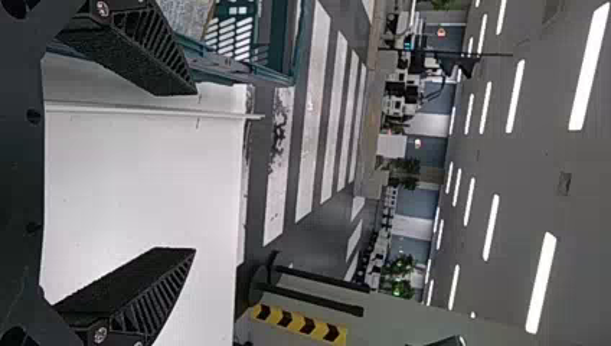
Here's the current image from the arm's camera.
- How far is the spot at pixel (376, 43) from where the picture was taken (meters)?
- About 6.013 meters
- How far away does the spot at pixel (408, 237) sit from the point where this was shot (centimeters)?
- About 1415.9 centimeters
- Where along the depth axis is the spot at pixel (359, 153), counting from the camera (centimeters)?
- About 657.6 centimeters
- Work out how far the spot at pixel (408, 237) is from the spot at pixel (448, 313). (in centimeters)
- About 1203.4 centimeters
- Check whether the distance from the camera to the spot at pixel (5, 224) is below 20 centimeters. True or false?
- True
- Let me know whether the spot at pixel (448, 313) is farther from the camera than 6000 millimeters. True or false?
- False
